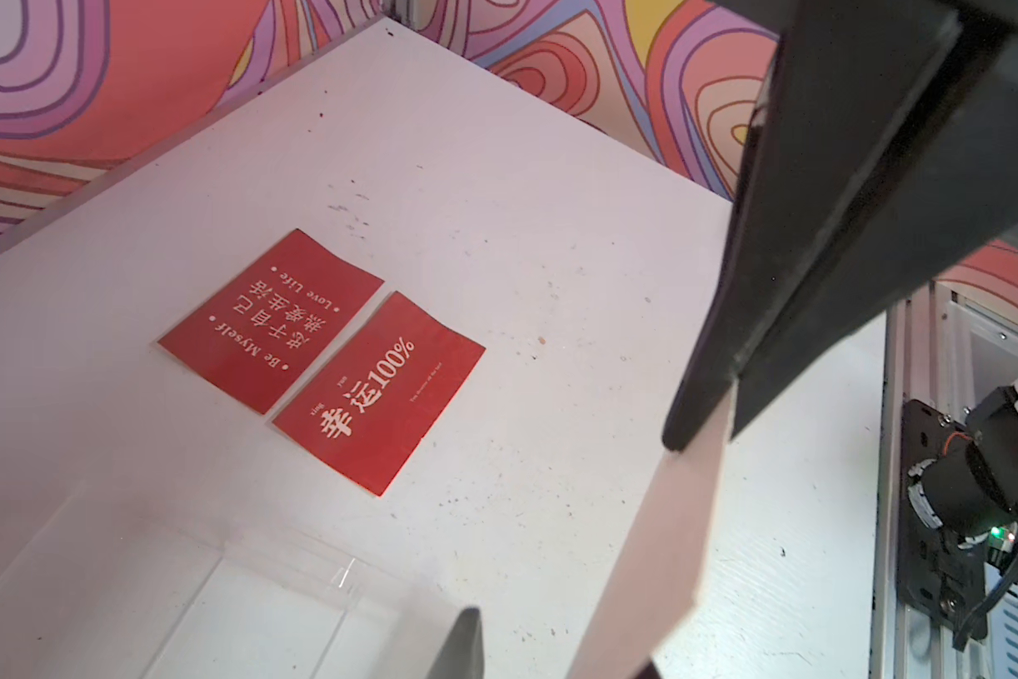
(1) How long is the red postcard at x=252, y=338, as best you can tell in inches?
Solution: 5.5 in
